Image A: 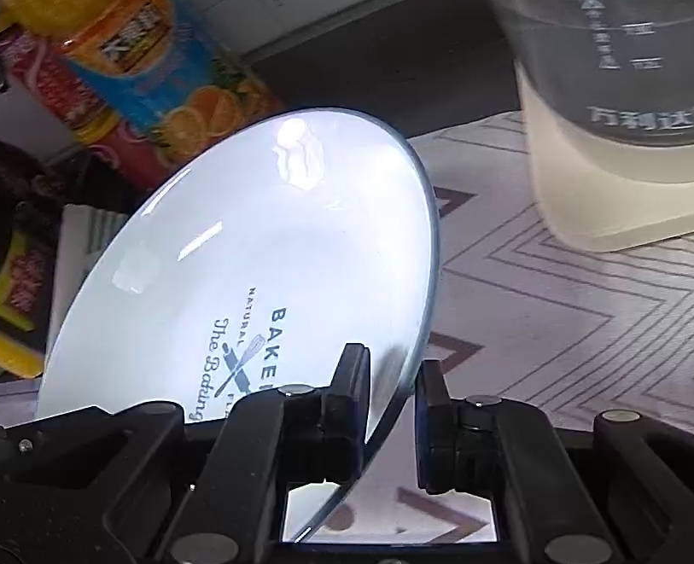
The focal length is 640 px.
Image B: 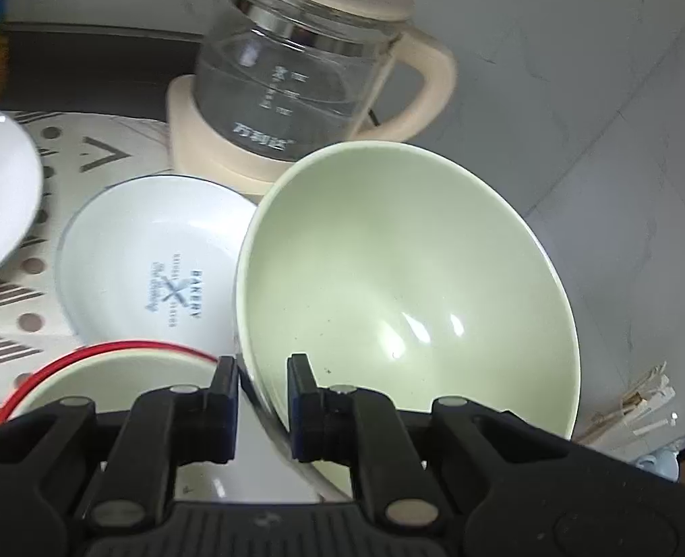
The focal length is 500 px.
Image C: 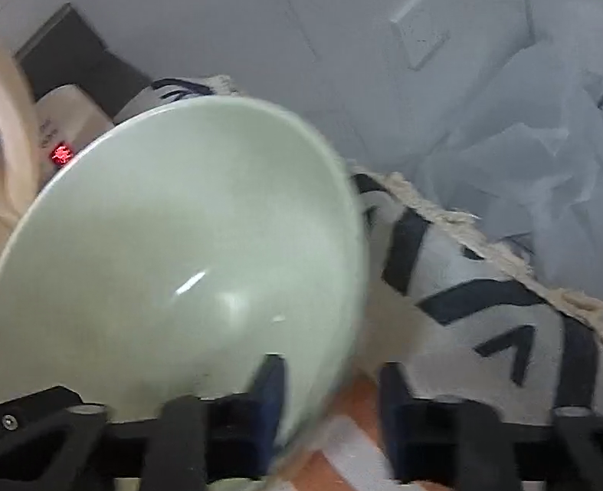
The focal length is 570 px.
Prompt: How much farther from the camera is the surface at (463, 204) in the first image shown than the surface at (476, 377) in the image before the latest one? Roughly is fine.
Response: 10 cm.

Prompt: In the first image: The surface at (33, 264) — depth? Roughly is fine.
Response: About 41 cm.

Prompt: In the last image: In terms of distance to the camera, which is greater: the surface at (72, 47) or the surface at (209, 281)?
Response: The surface at (72, 47).

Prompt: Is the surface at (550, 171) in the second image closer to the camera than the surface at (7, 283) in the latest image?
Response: No.

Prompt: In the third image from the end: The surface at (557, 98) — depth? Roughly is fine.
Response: About 24 cm.

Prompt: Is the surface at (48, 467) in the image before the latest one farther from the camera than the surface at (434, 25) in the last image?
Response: No.

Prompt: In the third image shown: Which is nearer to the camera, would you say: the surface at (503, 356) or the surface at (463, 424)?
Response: The surface at (463, 424).

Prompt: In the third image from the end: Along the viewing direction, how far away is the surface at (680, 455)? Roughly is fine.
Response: About 8 cm.

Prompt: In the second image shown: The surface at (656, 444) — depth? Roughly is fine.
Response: About 62 cm.

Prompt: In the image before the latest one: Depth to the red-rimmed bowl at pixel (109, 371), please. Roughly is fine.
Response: About 21 cm.

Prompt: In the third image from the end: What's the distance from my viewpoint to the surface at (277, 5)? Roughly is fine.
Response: About 40 cm.

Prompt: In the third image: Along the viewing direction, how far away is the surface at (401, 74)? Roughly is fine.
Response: About 70 cm.

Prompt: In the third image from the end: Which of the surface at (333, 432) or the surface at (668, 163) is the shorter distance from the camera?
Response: The surface at (333, 432).

